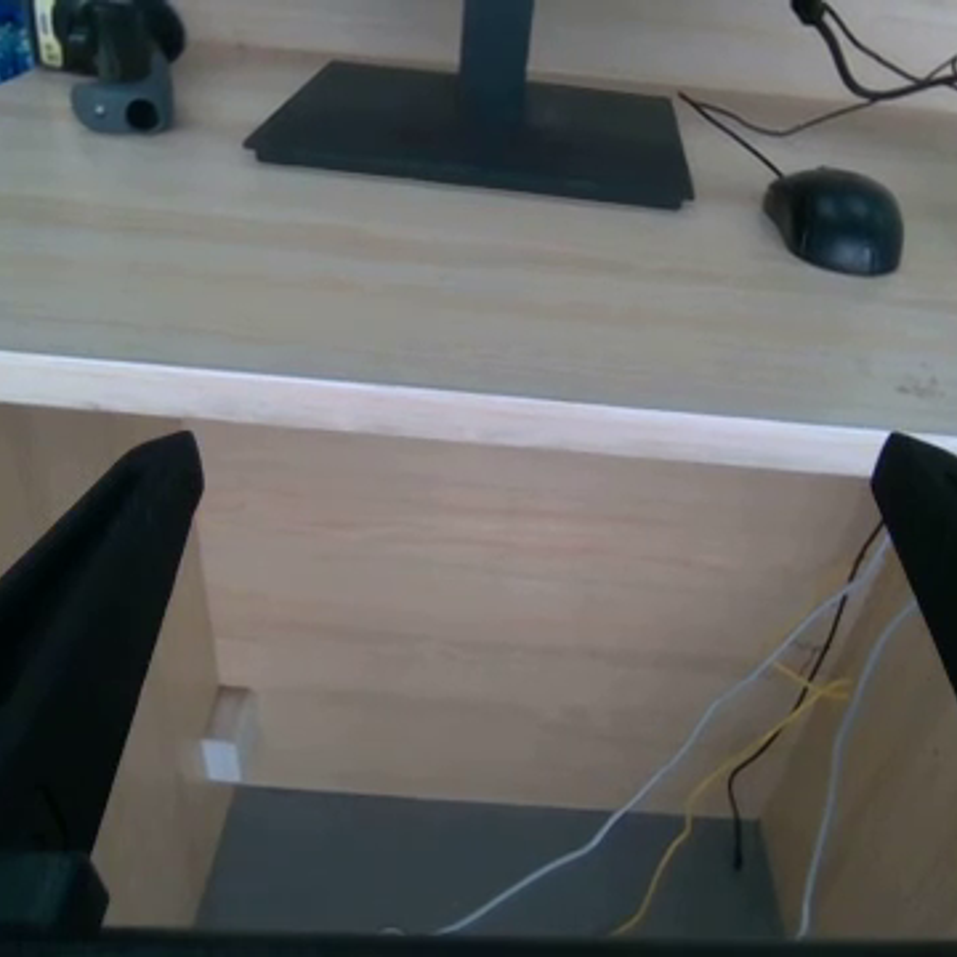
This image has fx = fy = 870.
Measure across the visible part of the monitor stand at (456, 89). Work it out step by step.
Actual size ≈ 21.3 cm
Opposite edges: (317, 73), (674, 114)
Apparent size = √((674 - 317)² + (114 - 73)²) = 359 px
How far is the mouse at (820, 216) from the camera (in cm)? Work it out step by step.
Actual size ≈ 6.7 cm
Opposite edges: (761, 205), (902, 233)
Apparent size = √((902 - 761)² + (233 - 205)²) = 144 px
Depth = focal length · actual size / apparent size = 870 · 6.7 / 144 = 40.5 cm
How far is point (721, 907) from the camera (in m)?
1.05
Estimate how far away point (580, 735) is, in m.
1.06
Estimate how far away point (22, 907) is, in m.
0.06
